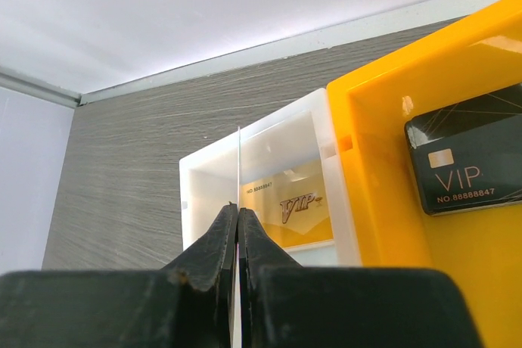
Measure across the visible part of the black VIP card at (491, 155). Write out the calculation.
True size ≈ 5.6 cm
Endpoints: (482, 95), (499, 205)
Size in pixels = √((499 − 482)² + (205 − 95)²) = 111 px
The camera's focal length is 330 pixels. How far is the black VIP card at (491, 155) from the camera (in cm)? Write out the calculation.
Distance from the camera = focal length × true size / size in pixels = 330 × 5.6 / 111 = 16.6 cm
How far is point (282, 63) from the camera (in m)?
0.296
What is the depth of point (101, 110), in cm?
55.4
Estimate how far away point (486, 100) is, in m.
0.163
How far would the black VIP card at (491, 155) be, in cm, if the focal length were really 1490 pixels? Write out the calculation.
Distance from the camera = focal length × true size / size in pixels = 1490 × 5.6 / 111 = 75.2 cm
